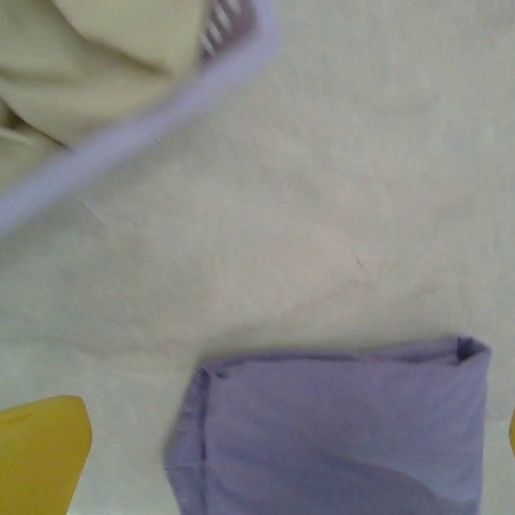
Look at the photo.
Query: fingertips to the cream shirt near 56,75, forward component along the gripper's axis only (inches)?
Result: around 4.2 inches
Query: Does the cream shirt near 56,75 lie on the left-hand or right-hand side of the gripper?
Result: left
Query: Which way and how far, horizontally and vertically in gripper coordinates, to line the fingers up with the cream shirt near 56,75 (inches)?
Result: 3.6 inches left and 2.6 inches up
